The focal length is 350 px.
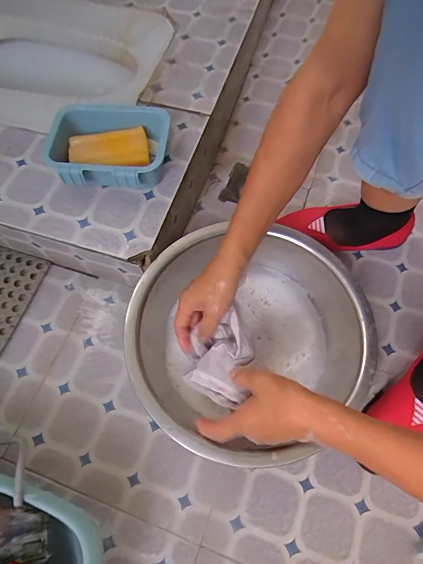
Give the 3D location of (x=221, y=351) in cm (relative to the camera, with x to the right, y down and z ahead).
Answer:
(1.3, 8.9, 45.1)

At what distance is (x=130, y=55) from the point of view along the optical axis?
705 millimetres

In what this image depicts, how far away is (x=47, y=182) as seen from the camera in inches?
21.63

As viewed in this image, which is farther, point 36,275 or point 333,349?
point 36,275

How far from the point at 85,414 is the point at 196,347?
0.20m

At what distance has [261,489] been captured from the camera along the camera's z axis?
47.3 centimetres

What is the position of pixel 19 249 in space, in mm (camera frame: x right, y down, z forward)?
(-336, -58, 611)

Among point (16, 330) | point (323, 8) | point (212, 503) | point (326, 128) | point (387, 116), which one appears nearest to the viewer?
point (387, 116)

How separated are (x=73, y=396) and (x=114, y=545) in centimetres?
20.1

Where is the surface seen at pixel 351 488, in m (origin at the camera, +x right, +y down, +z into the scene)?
(0.189, 0.278, 0.471)

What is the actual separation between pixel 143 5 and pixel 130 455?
0.84 metres

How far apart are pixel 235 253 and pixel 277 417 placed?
0.19 metres

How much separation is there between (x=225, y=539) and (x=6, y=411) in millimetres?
357

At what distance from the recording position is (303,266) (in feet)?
1.76

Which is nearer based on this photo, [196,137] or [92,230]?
[92,230]

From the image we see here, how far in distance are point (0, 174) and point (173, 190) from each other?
28.7 centimetres

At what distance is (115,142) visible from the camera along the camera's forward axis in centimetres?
54.4

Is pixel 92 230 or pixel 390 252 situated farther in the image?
pixel 390 252

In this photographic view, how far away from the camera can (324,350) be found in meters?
0.52

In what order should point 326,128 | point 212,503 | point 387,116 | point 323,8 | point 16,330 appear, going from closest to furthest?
point 387,116 → point 326,128 → point 212,503 → point 16,330 → point 323,8

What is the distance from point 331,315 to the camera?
1.756 ft

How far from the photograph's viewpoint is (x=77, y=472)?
19.00 inches

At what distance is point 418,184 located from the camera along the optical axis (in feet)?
1.16
